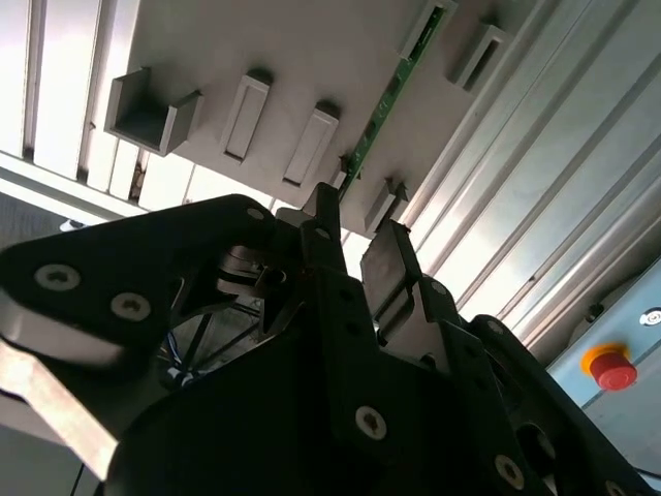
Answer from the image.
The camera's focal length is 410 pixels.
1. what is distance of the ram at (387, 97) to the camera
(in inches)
Around 9.9 inches.
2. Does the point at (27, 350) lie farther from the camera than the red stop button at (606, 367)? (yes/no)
No.
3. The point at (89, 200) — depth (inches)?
I'd estimate 12.5 inches.
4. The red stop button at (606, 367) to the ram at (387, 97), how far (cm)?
That's roughly 25.8 centimeters.
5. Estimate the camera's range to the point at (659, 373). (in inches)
13.2 inches from the camera.
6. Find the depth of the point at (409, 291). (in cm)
12.6 centimeters from the camera.
